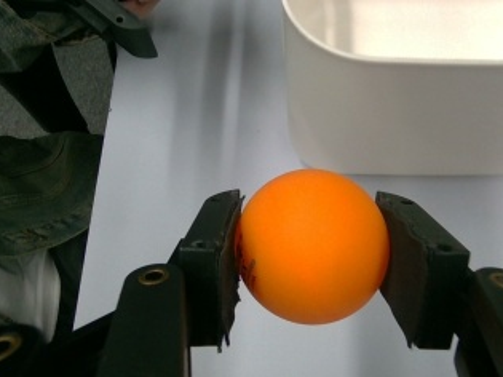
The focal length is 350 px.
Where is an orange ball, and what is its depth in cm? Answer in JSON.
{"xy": [313, 256], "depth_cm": 6.6}
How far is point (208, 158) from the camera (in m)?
0.278
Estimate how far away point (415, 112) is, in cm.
16.5
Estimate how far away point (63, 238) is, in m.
0.338
